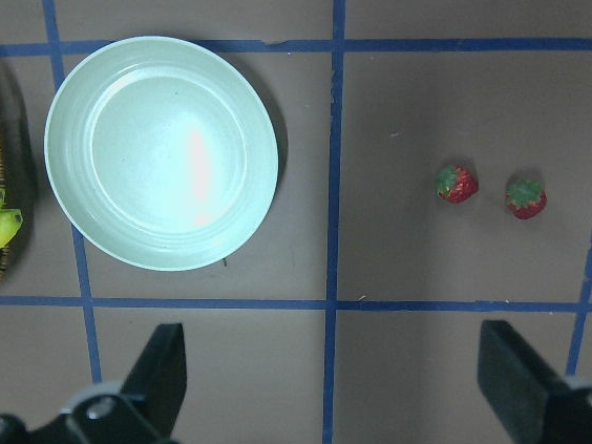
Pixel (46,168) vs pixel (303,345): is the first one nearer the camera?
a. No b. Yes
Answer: b
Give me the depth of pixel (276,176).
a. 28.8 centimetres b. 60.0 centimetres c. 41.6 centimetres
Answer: c
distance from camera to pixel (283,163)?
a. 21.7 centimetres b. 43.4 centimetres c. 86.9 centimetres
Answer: b
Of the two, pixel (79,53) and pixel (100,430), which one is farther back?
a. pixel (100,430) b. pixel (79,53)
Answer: b
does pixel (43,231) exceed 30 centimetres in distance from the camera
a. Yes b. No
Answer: a
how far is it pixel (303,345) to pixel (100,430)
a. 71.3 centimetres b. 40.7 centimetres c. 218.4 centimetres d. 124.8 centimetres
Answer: b
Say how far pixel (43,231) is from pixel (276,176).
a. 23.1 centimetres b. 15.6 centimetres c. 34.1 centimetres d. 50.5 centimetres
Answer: a
